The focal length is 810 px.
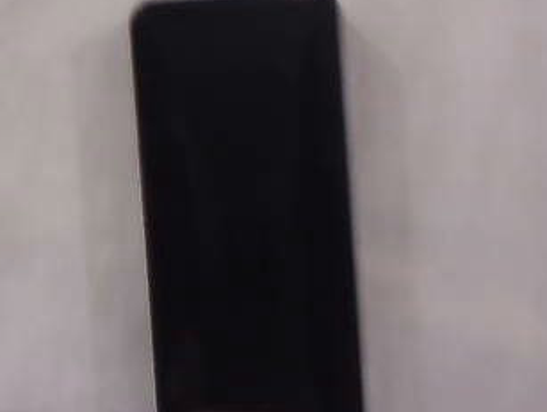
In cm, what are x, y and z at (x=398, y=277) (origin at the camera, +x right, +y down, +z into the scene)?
(3.2, 1.8, 22.0)

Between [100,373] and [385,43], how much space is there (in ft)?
0.392

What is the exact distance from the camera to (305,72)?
0.204 metres

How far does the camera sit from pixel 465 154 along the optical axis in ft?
0.704

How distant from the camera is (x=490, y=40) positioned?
0.210 metres

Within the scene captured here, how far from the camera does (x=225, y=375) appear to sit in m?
0.216

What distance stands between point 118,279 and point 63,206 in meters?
0.026

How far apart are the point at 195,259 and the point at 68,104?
0.183 feet

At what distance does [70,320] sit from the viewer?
22.7 cm

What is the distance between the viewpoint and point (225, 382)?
0.710 ft

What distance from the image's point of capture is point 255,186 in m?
0.208

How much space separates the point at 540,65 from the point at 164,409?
5.18 inches

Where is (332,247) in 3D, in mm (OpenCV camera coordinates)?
(15, 10, 210)

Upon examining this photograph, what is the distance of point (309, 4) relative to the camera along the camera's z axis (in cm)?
20.3
